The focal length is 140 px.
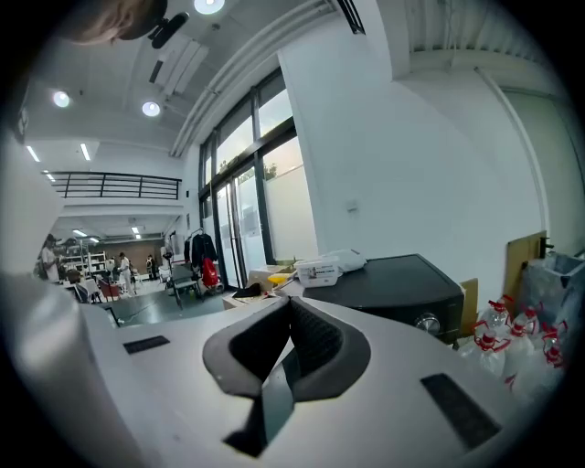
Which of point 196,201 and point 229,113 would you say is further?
point 196,201

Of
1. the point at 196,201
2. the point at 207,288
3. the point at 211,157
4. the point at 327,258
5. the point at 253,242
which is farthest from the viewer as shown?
the point at 196,201

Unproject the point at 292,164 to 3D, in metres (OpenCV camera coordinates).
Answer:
(0.009, -0.893, 1.733)

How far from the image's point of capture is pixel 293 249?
180.4cm

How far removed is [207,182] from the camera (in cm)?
331.0

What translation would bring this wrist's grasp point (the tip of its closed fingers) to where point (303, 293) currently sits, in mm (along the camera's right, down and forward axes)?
(48, 151, 315)

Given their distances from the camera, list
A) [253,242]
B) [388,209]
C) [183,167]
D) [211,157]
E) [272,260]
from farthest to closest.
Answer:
[183,167], [211,157], [253,242], [272,260], [388,209]

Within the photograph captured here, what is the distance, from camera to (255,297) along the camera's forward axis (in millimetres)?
1256

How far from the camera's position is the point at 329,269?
1.454ft

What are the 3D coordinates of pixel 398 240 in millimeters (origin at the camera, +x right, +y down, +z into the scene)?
(812, 76, 884)

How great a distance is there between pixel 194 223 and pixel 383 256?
4.14 m

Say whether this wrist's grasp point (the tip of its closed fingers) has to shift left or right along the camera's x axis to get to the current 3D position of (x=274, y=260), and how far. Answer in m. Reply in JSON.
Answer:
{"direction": "left", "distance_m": 0.240}

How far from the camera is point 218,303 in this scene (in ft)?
7.00

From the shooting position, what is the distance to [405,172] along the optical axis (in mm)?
803

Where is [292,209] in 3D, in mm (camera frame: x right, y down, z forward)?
(20, -274, 1772)

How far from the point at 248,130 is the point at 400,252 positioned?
3.03m

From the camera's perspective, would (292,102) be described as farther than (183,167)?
No

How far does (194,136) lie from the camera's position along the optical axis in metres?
3.16

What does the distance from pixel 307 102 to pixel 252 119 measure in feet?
4.69

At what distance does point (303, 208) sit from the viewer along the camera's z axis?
1.68 m

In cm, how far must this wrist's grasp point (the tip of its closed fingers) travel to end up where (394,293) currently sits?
32.8

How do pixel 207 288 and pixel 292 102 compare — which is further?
pixel 207 288

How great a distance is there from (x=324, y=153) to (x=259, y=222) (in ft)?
4.55

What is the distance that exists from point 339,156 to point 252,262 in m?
2.02

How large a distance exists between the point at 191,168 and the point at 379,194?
462.8 centimetres

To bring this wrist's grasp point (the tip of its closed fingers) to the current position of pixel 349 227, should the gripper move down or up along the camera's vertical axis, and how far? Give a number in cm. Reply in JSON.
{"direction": "up", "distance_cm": 8.4}

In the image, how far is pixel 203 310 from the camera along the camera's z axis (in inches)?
73.40
